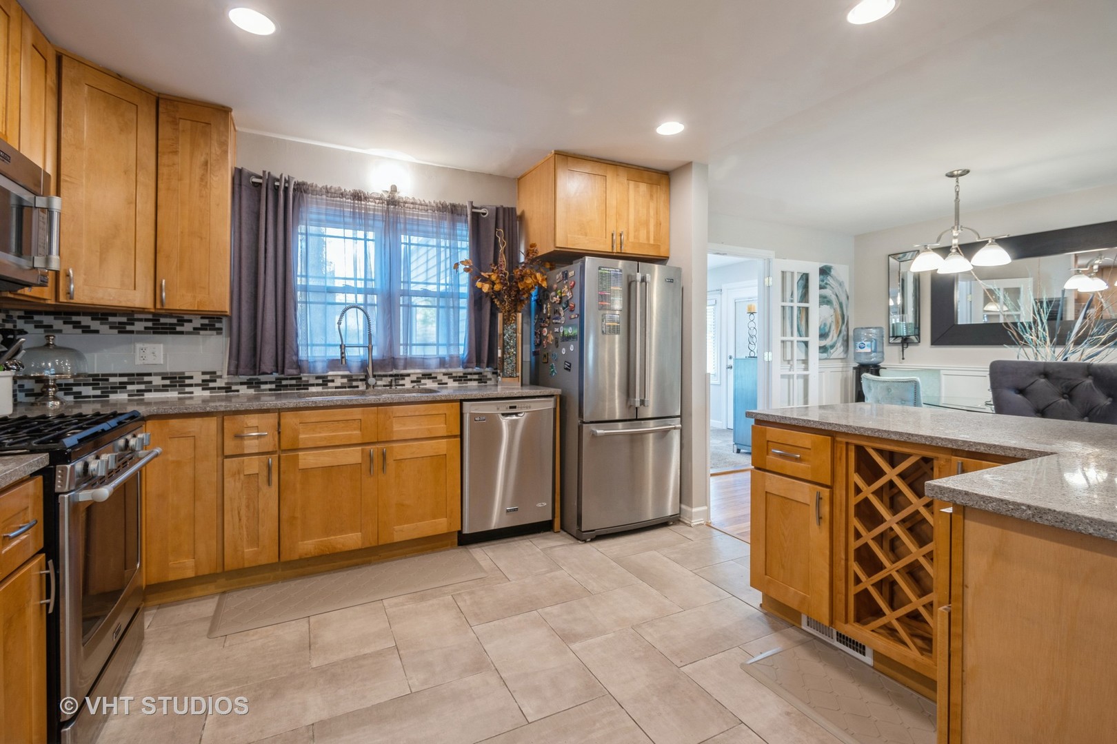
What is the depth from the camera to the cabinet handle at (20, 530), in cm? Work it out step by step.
Edge pixels: (4, 538), (38, 521)
True span parallel to the image plane ~ 8.9 cm
Apparent span = sqrt((38 - 4)**2 + (538 - 521)**2) = 38 px
Focal length ~ 470 px
Depth = focal length * true span / apparent span = 470 * 8.9 / 38 = 110.1 cm
